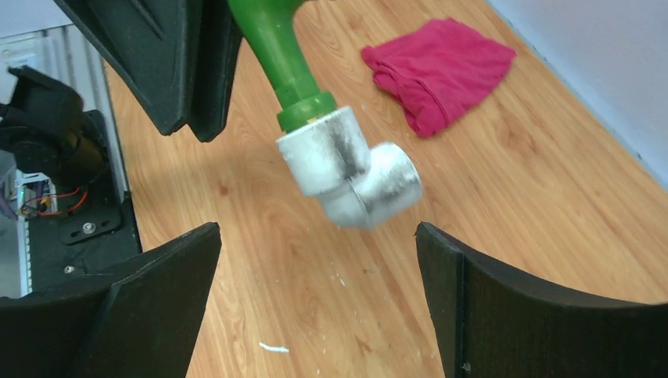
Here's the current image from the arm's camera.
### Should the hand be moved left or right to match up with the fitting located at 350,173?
From what I can see, right.

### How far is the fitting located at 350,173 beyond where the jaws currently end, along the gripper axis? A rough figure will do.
Roughly 1 cm ahead of the tips.

